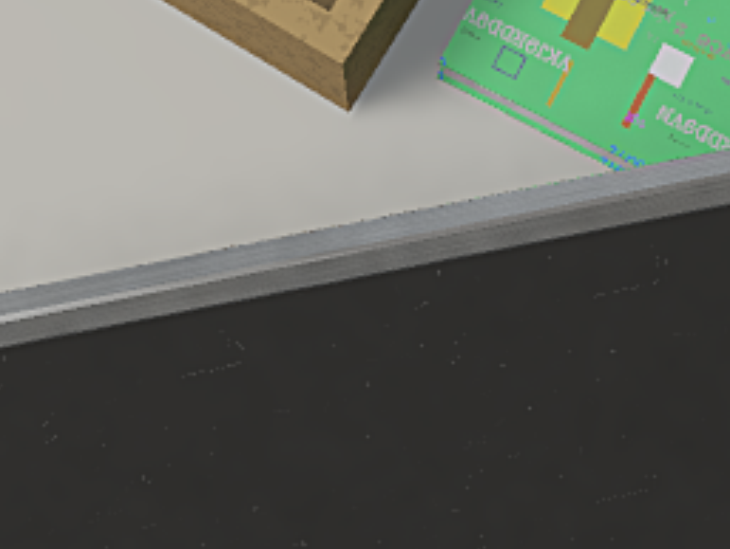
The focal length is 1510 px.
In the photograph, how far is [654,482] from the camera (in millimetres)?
409

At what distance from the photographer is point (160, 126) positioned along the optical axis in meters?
0.512

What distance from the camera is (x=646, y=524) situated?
0.428 meters

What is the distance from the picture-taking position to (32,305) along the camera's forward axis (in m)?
0.313

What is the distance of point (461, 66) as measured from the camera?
0.487 metres
